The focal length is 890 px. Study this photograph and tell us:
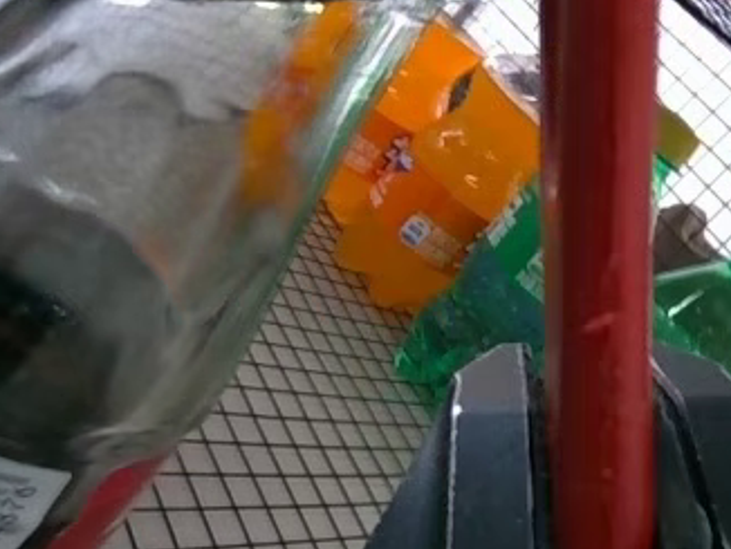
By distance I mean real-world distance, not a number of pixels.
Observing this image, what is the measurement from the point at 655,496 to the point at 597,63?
31 millimetres

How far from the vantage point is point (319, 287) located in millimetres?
406

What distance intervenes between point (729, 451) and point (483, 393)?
0.022m

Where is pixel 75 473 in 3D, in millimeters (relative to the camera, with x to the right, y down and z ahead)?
(-34, 24, 109)

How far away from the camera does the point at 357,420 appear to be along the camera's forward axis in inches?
13.65

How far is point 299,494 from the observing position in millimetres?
291

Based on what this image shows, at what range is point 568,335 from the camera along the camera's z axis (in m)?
0.061

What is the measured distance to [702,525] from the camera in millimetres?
61

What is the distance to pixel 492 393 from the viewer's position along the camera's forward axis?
0.079 m

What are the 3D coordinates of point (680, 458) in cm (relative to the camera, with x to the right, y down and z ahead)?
(2.5, 1.5, 6.7)

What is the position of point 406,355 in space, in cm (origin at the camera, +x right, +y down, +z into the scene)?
(1.9, 3.5, 38.5)

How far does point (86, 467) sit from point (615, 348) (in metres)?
0.073

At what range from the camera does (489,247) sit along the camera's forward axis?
0.353 meters

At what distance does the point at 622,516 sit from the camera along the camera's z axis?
5.9 cm

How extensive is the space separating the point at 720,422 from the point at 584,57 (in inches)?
1.30

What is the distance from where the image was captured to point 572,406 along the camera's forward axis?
2.37 inches

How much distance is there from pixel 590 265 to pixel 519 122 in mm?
332

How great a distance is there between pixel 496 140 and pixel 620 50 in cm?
33.1
